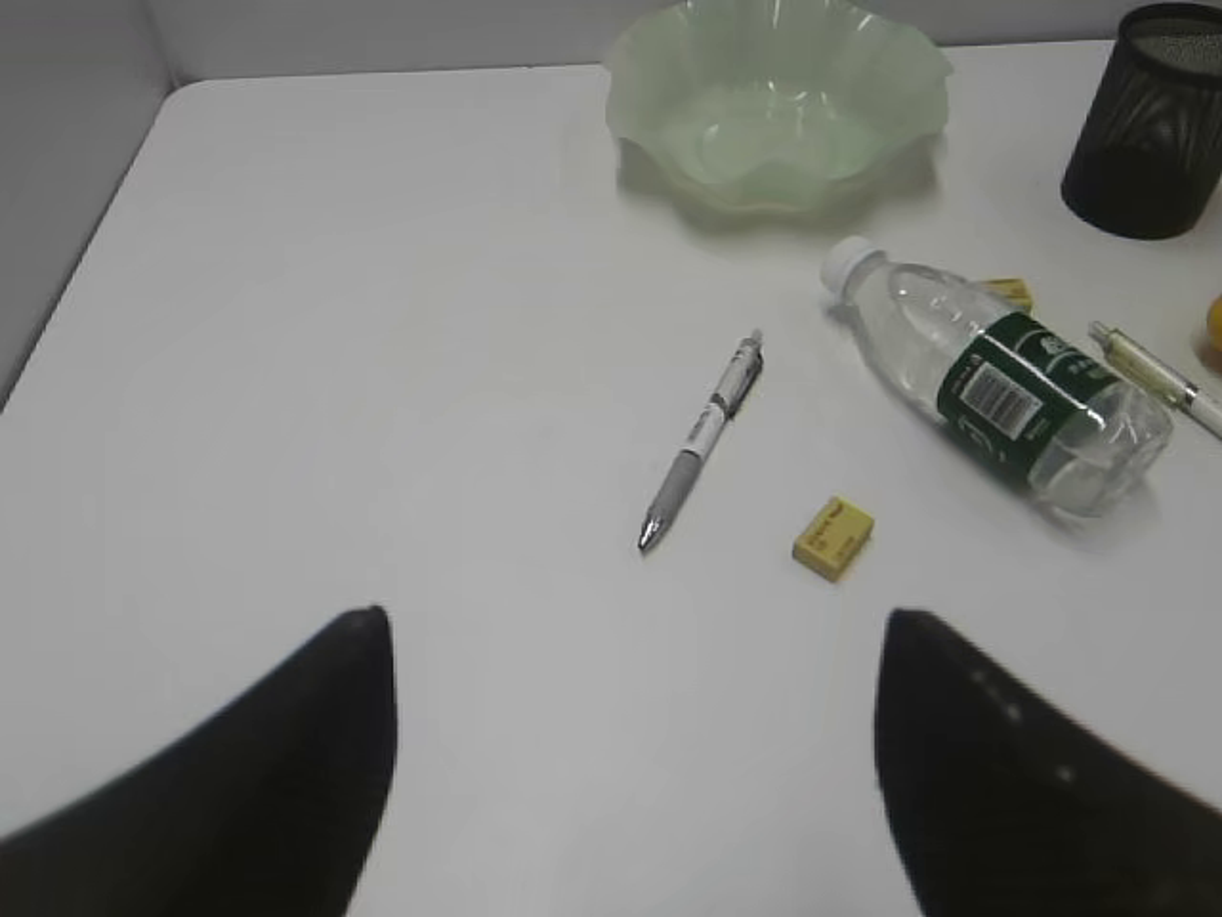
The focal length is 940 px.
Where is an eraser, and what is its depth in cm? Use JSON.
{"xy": [835, 537], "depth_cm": 40.1}
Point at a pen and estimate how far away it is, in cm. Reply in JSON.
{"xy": [701, 440], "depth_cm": 44.1}
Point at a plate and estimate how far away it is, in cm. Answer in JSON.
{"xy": [774, 98], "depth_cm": 64.2}
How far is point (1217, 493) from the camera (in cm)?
42.4
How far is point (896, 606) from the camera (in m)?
0.391
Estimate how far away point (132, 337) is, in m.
0.511
